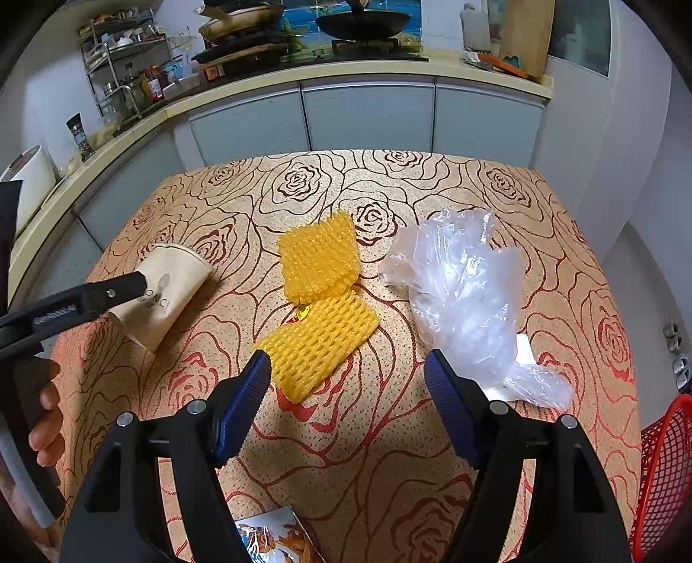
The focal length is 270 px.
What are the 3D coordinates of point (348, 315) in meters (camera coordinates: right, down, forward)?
(0.002, 0.018, 0.169)

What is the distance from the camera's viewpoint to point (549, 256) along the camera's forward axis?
20.0 cm

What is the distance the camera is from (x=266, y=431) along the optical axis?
0.464 ft

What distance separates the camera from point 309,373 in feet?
0.49

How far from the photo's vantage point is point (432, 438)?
0.427ft

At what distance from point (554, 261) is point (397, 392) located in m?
0.20

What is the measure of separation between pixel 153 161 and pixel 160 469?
783 millimetres

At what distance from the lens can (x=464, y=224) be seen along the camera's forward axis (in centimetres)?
14.1

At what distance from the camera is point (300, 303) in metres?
0.19

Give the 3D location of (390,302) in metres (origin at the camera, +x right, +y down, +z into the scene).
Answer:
(0.032, 0.011, 0.189)

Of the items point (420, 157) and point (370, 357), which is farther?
point (420, 157)

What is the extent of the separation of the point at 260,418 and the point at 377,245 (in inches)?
6.38

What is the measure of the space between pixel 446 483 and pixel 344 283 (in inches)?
5.52

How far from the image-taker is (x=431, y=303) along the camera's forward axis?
0.432ft

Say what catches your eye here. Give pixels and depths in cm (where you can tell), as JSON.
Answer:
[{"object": "cup", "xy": [173, 294], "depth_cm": 17.3}, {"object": "printed snack wrapper", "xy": [273, 537]}, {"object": "red mesh basket", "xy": [662, 477]}, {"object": "crumpled clear plastic bag", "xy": [462, 294]}, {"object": "white paper", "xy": [525, 351], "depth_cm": 15.0}]

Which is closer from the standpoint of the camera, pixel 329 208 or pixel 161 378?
pixel 161 378

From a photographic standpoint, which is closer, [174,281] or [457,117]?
[174,281]

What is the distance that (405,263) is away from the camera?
16.0cm
